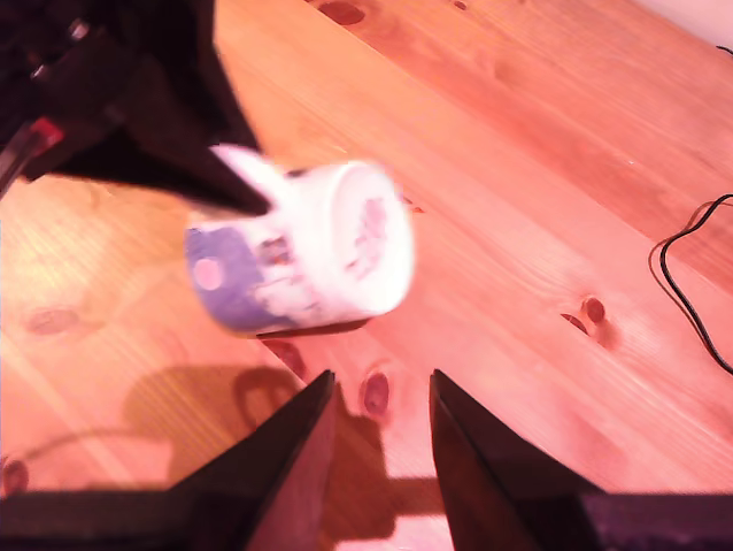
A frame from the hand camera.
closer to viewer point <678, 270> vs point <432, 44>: Point <678, 270>
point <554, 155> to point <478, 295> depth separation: 0.056 metres
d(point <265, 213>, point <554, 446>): 0.205 metres
